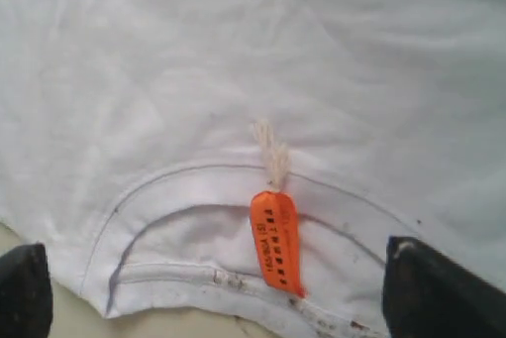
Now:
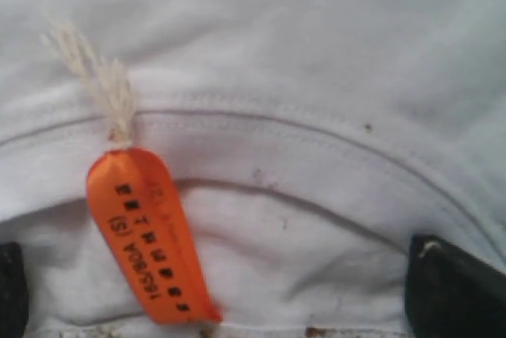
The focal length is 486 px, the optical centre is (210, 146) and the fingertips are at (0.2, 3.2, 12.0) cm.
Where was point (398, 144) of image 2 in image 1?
[435, 237]
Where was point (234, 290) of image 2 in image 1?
[315, 284]
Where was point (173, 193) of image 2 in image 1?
[295, 220]
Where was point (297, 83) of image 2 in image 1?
[381, 185]
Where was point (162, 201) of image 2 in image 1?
[287, 222]
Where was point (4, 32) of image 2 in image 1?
[233, 114]
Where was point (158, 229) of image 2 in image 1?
[281, 236]
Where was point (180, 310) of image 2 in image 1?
[281, 283]
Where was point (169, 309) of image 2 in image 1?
[276, 280]
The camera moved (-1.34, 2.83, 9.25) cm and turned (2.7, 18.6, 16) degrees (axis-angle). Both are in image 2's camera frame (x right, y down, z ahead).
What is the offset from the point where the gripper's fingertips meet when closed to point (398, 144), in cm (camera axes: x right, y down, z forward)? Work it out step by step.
In image 1: (435, 237)
Lens distortion: small
Without the rotation = (435, 237) rotated by (-2.7, -18.6, -16) degrees = (283, 212)
Disparity in x = 283 - 398 = -115 px
Pixels from centre = 283 - 210 = 73 px
Depth = (focal length * move right - pixels from centre * move ahead) / disparity = (486 * (-1.34) - 73 * 9.25) / (-115) = (-651.24 - 675.25) / (-115) = -1326.49 / (-115) = 11.5 cm
Right of the camera = (x - centre x) * depth / focal length = (398 - 210) * 11.5 / 486 = 4.4 cm
Down from the camera = (y - centre y) * depth / focal length = (144 - 146) * 11.5 / 486 = 0.0 cm
Offset = (right, down, depth) - fingertips = (4.4, 0.0, 11.5) - (0.2, 3.2, 12.0) = (4.2, -3.2, -0.5) cm
Would closing now pinch that exact spot? no
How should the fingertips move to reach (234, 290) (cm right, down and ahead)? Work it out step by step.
In image 1: (315, 284)
Lens distortion: small
Without the rotation = (315, 284) rotated by (-2.7, -18.6, -16) degrees = (194, 292)
Disparity in x = 194 - 234 = -40 px
Pixels from centre = 194 - 210 = -16 px
Depth = (focal length * move right - pixels from centre * move ahead) / disparity = (486 * (-1.34) - (-16) * 9.25) / (-40) = (-651.24 - (-148)) / (-40) = -503.24 / (-40) = 12.6 cm
Right of the camera = (x - centre x) * depth / focal length = (234 - 210) * 12.6 / 486 = 0.6 cm
Down from the camera = (y - centre y) * depth / focal length = (290 - 146) * 12.6 / 486 = 3.7 cm
Offset = (right, down, depth) - fingertips = (0.6, 3.7, 12.6) - (0.2, 3.2, 12.0) = (0.4, 0.5, 0.6) cm
Would closing now pinch that exact spot? yes
